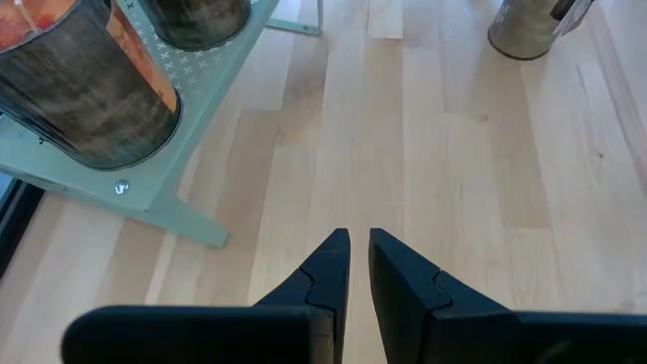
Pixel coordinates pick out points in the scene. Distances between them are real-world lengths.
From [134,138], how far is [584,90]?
18.06 inches

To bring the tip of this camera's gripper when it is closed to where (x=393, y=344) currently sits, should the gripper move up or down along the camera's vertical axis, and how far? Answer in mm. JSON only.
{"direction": "down", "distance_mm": 19}

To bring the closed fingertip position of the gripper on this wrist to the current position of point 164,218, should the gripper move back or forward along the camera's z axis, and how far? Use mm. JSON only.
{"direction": "forward", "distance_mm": 100}

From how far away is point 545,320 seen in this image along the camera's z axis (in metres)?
0.03

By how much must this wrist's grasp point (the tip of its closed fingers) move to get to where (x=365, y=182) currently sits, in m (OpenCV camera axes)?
(0.030, -0.022, 0.229)

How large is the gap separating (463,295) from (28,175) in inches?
10.29

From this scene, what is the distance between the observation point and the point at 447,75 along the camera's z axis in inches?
15.49

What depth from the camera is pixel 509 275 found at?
0.965 feet

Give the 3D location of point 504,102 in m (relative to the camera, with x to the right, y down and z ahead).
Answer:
(0.205, -0.095, 0.374)

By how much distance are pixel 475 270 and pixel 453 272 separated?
0.81 inches

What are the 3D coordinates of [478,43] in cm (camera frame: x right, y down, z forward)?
(19.3, -18.0, 41.2)

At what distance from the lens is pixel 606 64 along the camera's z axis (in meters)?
0.39

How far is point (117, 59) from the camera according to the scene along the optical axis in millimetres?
155

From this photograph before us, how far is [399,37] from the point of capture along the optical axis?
422mm

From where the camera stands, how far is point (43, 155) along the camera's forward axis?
20.6cm

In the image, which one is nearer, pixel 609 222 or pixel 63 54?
pixel 63 54

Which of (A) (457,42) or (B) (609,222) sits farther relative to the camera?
(A) (457,42)

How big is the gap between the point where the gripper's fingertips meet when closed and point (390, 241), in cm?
2.0

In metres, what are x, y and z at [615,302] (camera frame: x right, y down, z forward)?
(0.250, 0.102, 0.281)

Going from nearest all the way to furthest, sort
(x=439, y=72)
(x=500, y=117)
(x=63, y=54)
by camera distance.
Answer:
(x=63, y=54), (x=500, y=117), (x=439, y=72)

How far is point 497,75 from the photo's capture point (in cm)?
39.0

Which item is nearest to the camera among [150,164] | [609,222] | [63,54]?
[63,54]

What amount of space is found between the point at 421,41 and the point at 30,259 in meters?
0.49

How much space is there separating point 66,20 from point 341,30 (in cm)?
35.4

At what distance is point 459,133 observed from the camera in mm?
358

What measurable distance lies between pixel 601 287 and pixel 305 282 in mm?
338

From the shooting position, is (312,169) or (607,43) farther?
(607,43)
